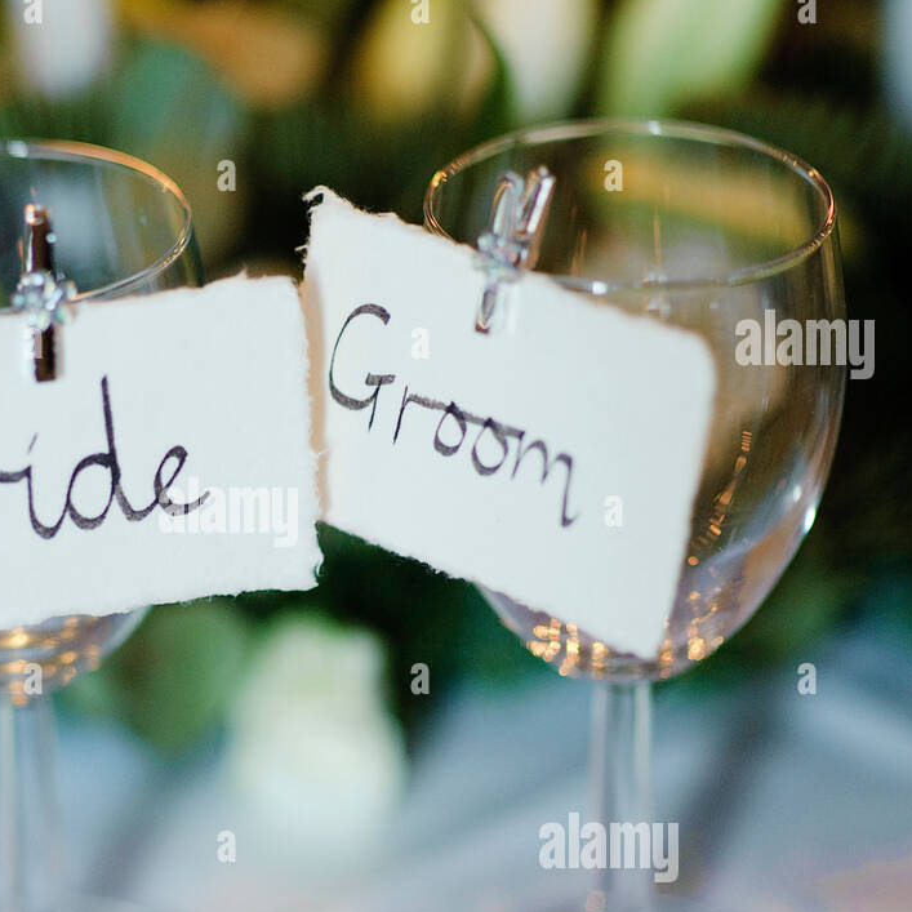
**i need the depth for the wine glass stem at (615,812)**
20.4 in

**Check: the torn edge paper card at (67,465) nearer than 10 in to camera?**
no

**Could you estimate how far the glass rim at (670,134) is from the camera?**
18.8 in

